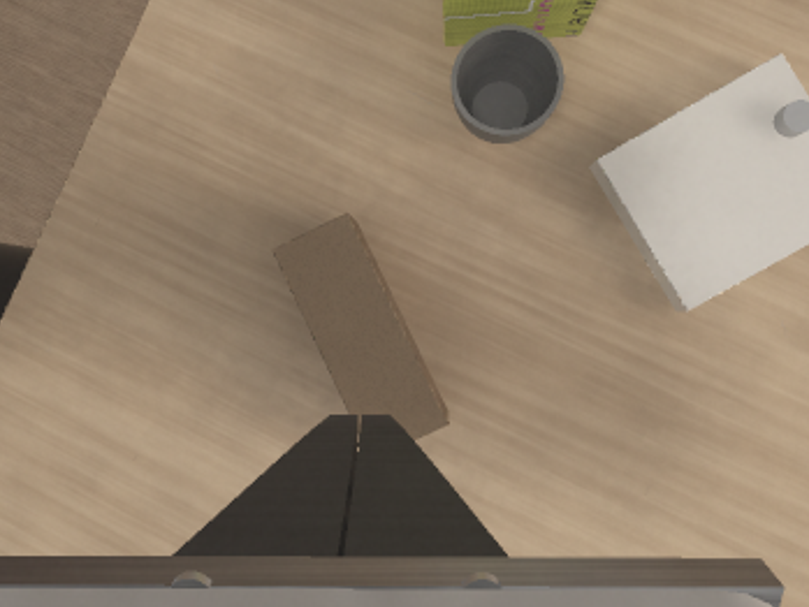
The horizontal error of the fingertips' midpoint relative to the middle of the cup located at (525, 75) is 0.153 m.
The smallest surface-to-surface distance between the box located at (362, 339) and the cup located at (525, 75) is 0.079 m.
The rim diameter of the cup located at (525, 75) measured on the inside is 0.052 m.
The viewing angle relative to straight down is 4 degrees.
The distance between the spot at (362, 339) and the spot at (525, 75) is 0.178 m.
